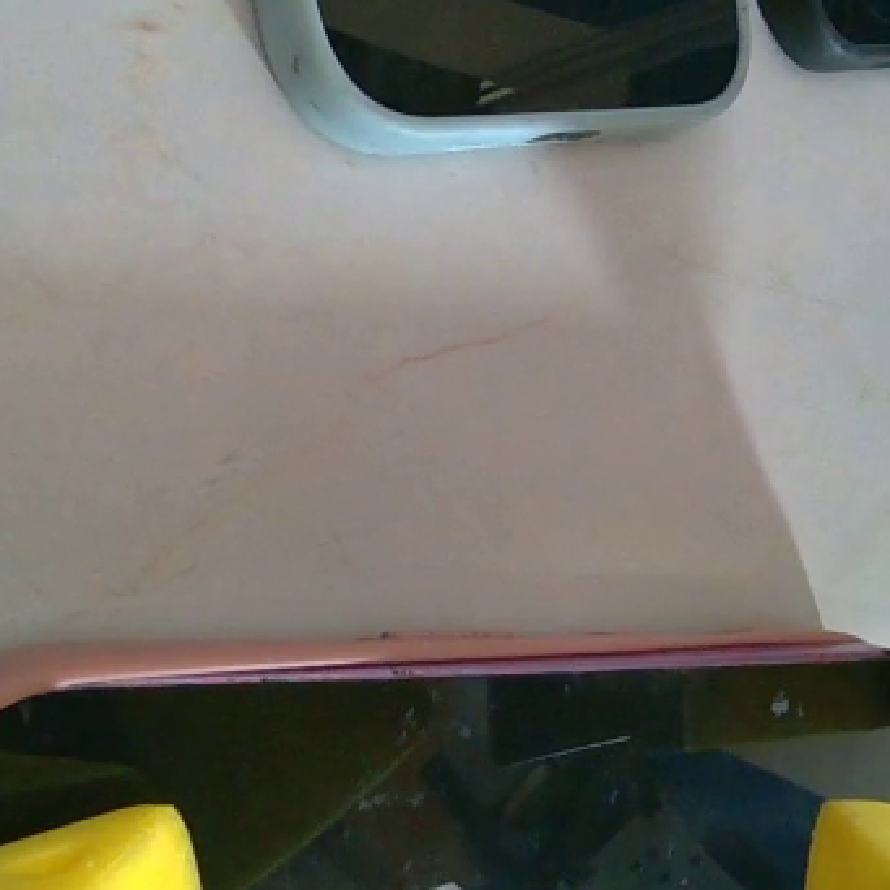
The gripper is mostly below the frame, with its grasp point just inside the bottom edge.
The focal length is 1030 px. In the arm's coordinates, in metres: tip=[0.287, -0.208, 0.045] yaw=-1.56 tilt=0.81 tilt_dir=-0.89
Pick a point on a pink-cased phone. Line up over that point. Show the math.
Pink-cased phone: at (11, 677)
Going straight down, the gripper lands at: (359, 798)
Gap right in the image ≈ -0.034 m
Gap up in the image ≈ 0.016 m
Image right, in the arm's axes = (cos(yaw), sin(yaw)) = (cos(-1.56), sin(-1.56)) = (0.011, -1.000)
Image up, in the arm's axes = (-sin(yaw), cos(yaw)) = (1.000, 0.011)
Move = gap right × image right + gap up × image up = -0.034 × (0.011, -1.000) + 0.016 × (1.000, 0.011) = (0.016, 0.034) m
Goal = tip + move = (0.287, -0.208) + (0.016, 0.034) = (0.303, -0.174) m
Distance to move = √(0.016² + 0.034²) = 0.038 m
Lined up to begin with (within 0.02 m)? 0.038 ≥ 0.02, so no
